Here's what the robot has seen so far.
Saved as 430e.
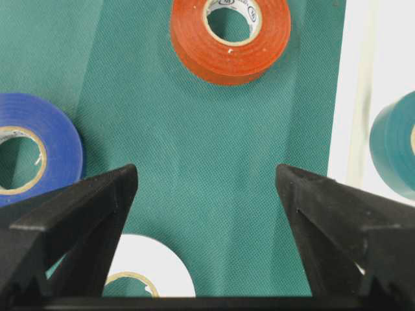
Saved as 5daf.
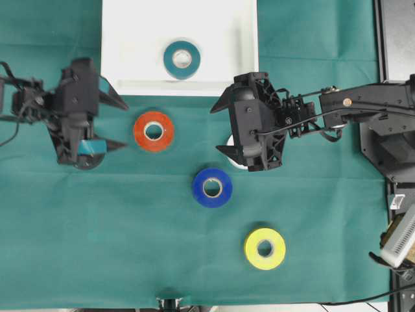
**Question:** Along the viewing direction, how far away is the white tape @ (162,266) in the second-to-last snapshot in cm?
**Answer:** 22.9 centimetres.

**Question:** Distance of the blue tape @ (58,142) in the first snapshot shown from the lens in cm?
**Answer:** 23.1 centimetres.

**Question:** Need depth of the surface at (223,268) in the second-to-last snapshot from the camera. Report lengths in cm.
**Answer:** 25.2 centimetres.

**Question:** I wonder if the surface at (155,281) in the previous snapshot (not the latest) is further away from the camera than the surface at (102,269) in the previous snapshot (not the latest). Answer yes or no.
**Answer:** Yes.

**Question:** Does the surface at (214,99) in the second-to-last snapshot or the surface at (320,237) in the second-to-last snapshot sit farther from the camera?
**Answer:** The surface at (214,99) in the second-to-last snapshot.

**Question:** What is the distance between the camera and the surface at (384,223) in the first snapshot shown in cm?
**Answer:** 8.9 centimetres.

